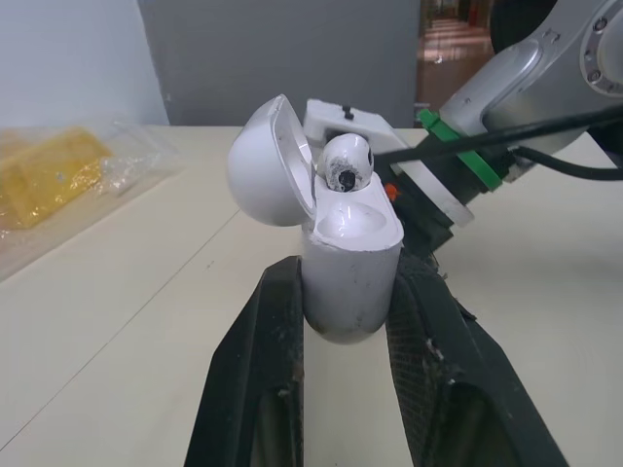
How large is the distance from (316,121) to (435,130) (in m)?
0.066

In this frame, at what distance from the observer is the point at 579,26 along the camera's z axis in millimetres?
162

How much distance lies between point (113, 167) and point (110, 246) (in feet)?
0.552

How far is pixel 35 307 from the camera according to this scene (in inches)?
12.01

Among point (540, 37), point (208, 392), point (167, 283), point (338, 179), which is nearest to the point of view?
point (208, 392)

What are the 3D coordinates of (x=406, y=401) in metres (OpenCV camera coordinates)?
(0.018, 0.032, 0.073)

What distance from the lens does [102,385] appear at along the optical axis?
9.03 inches

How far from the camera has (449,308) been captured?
6.9cm

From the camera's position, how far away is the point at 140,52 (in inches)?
29.90

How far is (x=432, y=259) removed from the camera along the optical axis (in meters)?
0.247

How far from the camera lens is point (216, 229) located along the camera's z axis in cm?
38.6

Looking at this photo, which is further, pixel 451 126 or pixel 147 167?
pixel 147 167

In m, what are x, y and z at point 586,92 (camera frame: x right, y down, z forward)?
(0.123, -0.064, 0.170)

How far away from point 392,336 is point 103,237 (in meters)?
0.390

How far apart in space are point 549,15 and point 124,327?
1.030ft

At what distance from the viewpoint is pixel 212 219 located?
0.407m

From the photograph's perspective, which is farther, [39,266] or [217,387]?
[39,266]

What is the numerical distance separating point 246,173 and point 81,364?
239 millimetres

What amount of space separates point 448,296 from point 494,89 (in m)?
0.155

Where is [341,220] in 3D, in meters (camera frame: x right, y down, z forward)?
(0.006, -0.003, 0.078)

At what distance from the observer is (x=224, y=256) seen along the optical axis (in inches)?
13.41

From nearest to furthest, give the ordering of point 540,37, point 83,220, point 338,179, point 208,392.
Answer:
point 208,392, point 338,179, point 540,37, point 83,220

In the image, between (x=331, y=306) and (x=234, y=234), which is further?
(x=234, y=234)
